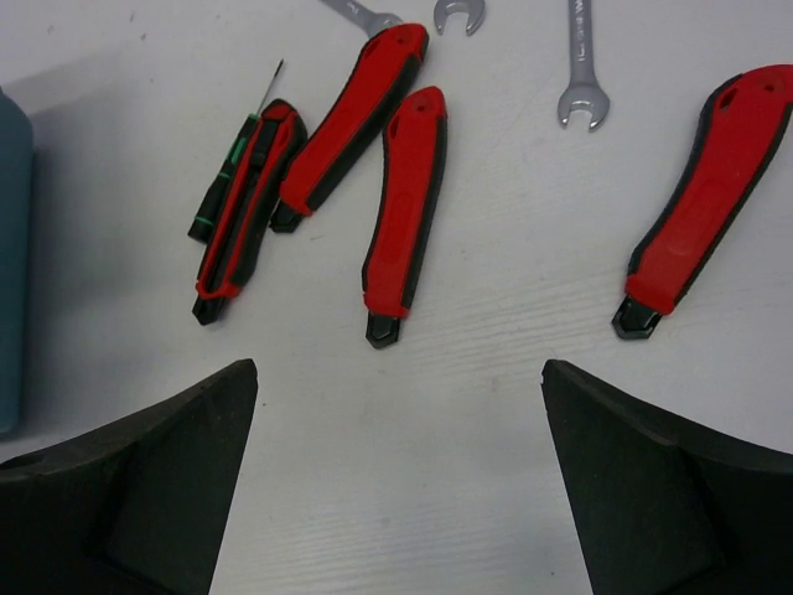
Pretend the robot grabs the handle at (414, 136) and brings it to the wrench at (585, 96). Does the gripper carry it left or right in the frame? right
Does the handle at (414, 136) measure narrower than 1 cm? Answer yes or no. No
